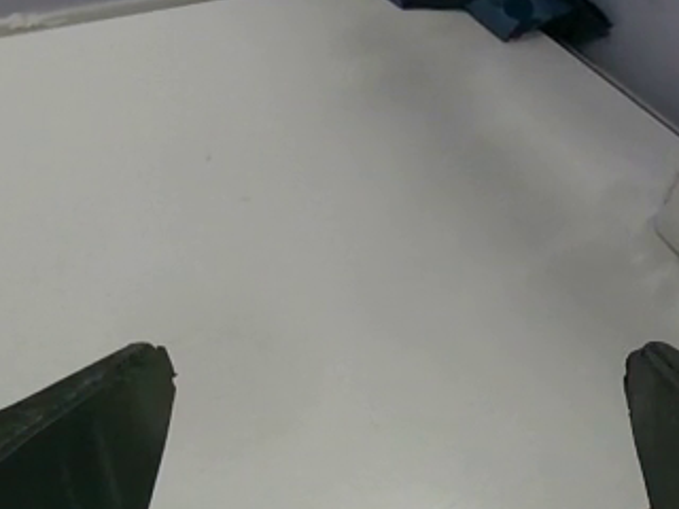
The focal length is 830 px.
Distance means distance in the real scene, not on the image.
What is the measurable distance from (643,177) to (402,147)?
0.773 feet

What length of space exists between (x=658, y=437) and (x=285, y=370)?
403 millimetres

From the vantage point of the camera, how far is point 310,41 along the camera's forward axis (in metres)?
0.781

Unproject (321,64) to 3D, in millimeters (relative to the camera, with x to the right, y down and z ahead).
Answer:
(-15, -171, 758)

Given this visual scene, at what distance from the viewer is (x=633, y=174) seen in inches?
29.38

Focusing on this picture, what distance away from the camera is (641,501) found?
500 millimetres

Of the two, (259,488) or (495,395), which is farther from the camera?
(495,395)

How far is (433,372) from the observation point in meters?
0.538

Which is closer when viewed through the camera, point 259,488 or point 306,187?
point 259,488

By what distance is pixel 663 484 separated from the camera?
0.399 feet

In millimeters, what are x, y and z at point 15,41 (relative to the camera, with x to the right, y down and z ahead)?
(-255, -169, 689)

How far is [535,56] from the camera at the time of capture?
0.860 m

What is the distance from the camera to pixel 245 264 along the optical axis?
568mm

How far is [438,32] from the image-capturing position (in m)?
0.850

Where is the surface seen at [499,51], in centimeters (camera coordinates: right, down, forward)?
(16.7, -21.0, 85.0)

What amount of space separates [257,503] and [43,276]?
0.645 ft

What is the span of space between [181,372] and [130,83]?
0.921 ft

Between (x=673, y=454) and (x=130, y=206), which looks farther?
(x=130, y=206)

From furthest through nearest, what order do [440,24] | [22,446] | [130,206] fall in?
[440,24], [130,206], [22,446]

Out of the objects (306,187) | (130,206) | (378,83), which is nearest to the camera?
(130,206)

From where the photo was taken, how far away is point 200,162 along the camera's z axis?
63.0 centimetres

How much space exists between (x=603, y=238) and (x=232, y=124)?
1.036 ft

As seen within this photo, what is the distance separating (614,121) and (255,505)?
546mm
